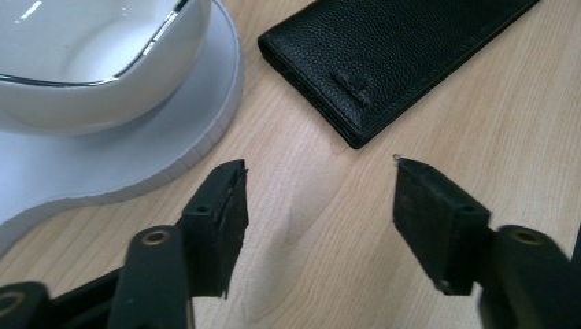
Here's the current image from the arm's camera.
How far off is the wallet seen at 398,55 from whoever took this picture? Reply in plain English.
179 millimetres, roughly.
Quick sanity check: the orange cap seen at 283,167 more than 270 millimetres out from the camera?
I don't see the orange cap anywhere in the frame.
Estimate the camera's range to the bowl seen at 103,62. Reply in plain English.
The depth is 180 millimetres.
